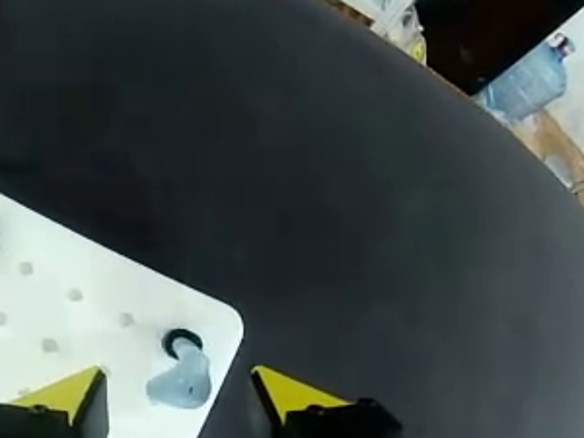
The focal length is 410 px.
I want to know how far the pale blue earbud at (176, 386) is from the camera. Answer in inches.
4.0 inches
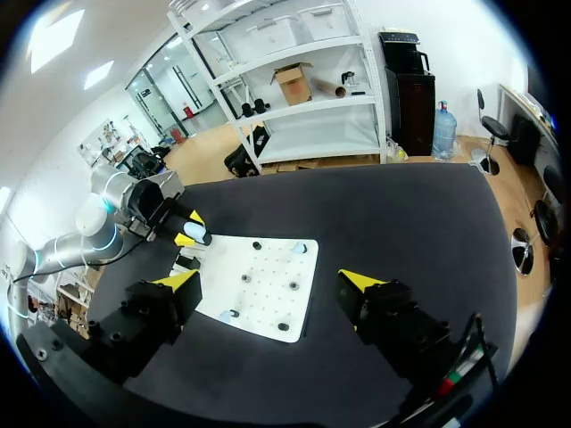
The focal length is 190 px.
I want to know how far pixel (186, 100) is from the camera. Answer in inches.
127.0 inches
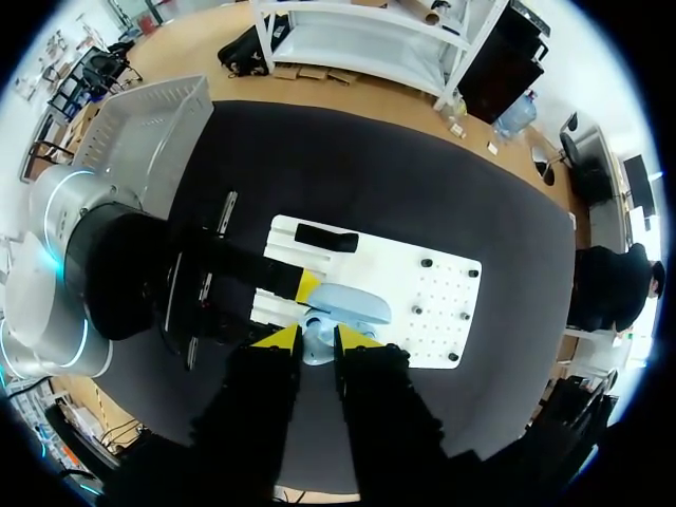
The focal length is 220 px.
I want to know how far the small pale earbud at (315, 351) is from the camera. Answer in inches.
5.1 inches
